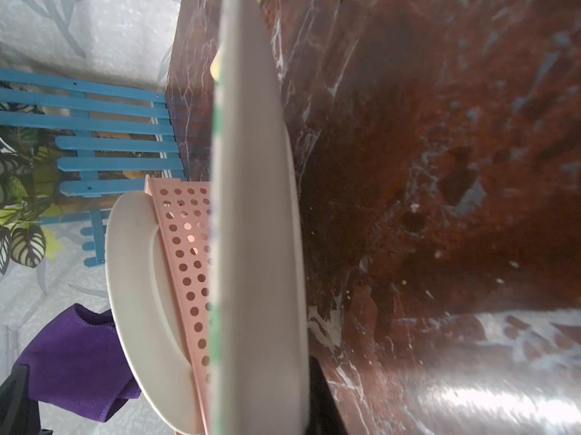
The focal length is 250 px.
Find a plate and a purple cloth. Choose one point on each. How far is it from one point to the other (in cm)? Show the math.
Plate: pixel (143, 303), depth ≈ 20.2 cm
Purple cloth: pixel (81, 375), depth ≈ 34.9 cm
Offset in the image plane ≈ 22.0 cm
Depth offset = 34.9 - 20.2 = 14.7 cm
Total distance = sqrt(offset in the image plane^2 + depth offset^2) = sqrt(22.0^2 + 14.7^2) = 26.5 cm
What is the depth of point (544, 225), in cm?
9.6
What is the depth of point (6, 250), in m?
0.359
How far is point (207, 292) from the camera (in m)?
0.258
